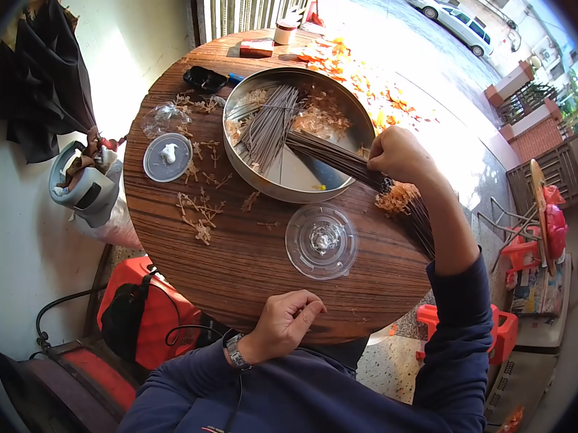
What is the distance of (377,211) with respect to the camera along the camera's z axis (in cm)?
43.7

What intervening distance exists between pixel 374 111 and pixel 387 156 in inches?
11.21

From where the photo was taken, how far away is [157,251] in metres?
0.331

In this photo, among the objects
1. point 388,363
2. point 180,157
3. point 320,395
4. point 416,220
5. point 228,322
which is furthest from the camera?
point 388,363

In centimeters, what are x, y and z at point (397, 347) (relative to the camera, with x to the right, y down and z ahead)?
(67.2, 79.3, 105.6)

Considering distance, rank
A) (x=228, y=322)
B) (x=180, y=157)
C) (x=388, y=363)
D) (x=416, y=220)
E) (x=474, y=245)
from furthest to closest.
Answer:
1. (x=388, y=363)
2. (x=416, y=220)
3. (x=180, y=157)
4. (x=228, y=322)
5. (x=474, y=245)

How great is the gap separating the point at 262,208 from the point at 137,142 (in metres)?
0.300

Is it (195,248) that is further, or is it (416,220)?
(416,220)

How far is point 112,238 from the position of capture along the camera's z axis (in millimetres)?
536

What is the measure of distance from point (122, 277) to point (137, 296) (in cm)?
9.5

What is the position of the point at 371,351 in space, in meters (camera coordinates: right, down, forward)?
(0.479, 0.770, 1.033)

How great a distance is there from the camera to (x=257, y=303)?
1.155 feet

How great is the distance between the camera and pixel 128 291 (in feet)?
1.530

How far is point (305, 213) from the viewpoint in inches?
15.82

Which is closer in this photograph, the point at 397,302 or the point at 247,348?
the point at 247,348

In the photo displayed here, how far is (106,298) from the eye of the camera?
469mm

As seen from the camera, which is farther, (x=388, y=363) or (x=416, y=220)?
(x=388, y=363)

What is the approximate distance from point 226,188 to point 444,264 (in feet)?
1.227

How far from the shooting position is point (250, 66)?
1.499 ft

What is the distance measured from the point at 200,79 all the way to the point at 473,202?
2094 mm

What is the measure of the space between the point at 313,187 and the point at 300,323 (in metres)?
0.247

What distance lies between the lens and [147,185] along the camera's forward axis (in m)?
0.350

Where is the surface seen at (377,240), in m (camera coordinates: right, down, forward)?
(0.182, 0.048, 0.425)
